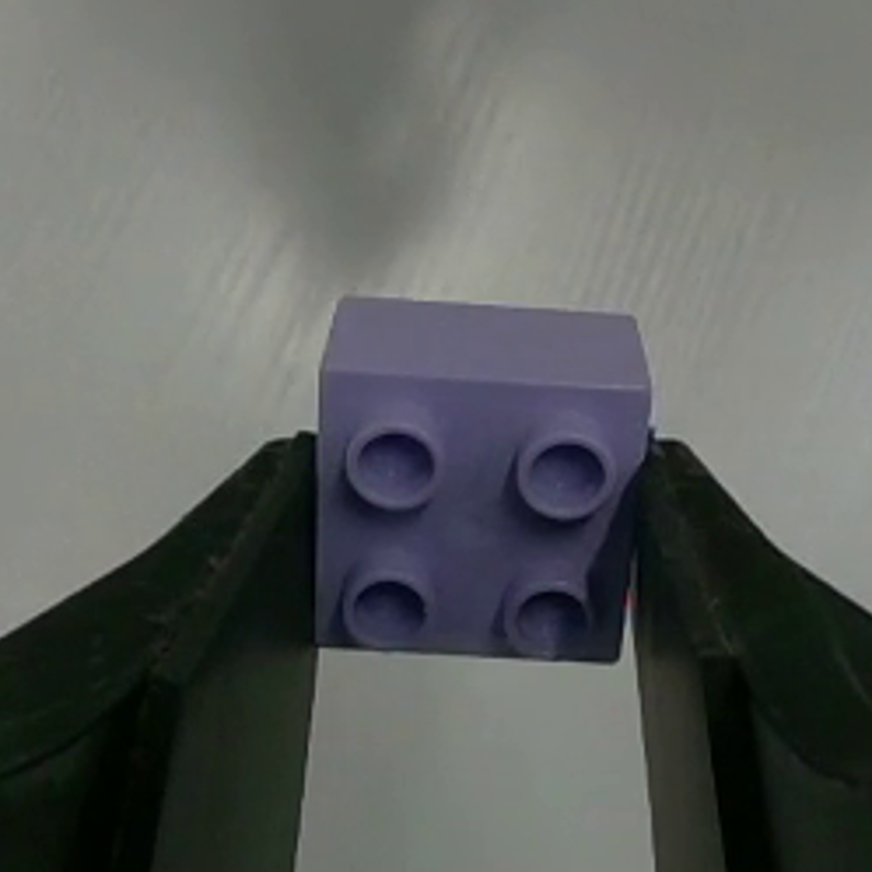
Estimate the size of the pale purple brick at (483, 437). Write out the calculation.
True span ≈ 3.5 cm
Edge pixels: (472, 656), (490, 306)
Apparent span = √((490 − 472)² + (656 − 306)²) = 350 px
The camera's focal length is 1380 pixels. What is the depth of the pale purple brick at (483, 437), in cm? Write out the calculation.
Depth = focal length × true span ÷ apparent span = 1380 × 3.5 ÷ 350 = 13.8 cm
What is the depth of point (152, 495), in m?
0.327
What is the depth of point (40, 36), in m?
0.336
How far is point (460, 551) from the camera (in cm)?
13.2
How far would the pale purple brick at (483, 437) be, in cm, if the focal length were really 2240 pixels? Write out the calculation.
Depth = focal length × true span ÷ apparent span = 2240 × 3.5 ÷ 350 = 22.4 cm
